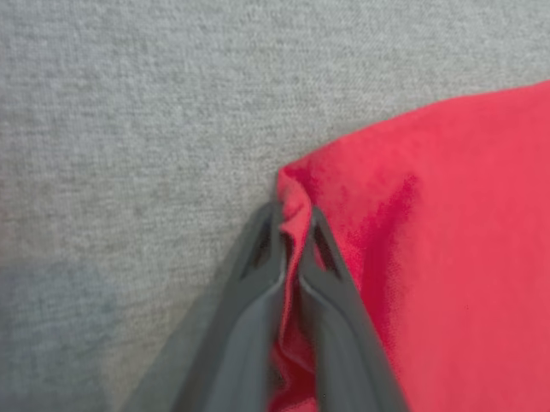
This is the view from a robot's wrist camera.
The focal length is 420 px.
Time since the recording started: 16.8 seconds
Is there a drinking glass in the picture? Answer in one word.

No

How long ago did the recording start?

16.8 seconds

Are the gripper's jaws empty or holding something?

Holding something

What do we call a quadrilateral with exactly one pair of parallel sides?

A quadrilateral with exactly one pair of parallel sides is called a trapezoid, or a trapezium in British English.

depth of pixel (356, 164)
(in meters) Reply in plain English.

I'd estimate 0.099m.

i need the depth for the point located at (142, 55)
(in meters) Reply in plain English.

Close to 0.086m.

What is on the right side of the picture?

A red cloth

